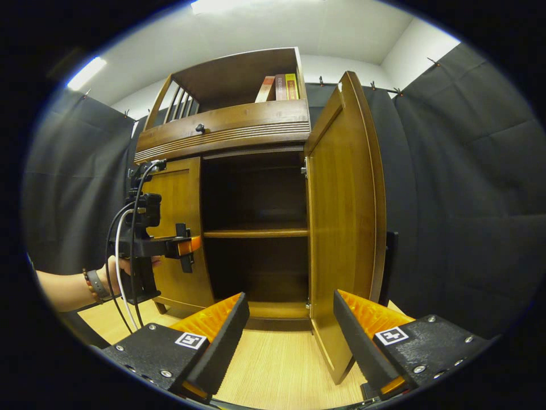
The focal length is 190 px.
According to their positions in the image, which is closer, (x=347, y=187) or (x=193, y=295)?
(x=347, y=187)

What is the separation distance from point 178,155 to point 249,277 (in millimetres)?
629

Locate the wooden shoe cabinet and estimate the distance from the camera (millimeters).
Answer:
[225, 125], 435 millimeters

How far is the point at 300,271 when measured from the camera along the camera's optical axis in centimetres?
77.2

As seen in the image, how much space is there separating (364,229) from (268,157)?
0.40 m

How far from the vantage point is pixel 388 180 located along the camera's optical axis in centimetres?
81.8

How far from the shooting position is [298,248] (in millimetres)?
778

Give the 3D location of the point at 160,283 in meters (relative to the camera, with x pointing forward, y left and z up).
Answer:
(0.473, 0.384, -0.293)

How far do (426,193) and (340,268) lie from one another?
96.1 centimetres

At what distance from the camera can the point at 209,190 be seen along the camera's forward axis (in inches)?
19.80

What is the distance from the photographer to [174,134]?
46.0cm

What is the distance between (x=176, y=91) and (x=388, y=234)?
1005mm

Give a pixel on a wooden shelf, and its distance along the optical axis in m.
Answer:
(256, 232), 0.419 m

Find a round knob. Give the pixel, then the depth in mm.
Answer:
[199, 128], 424 mm

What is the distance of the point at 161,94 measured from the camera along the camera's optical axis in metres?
0.52

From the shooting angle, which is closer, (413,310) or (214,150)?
(214,150)

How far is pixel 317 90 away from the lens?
888 mm

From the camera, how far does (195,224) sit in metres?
0.45

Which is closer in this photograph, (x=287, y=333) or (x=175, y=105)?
(x=287, y=333)

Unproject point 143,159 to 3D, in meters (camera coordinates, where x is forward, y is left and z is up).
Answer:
(0.469, 0.428, 0.170)
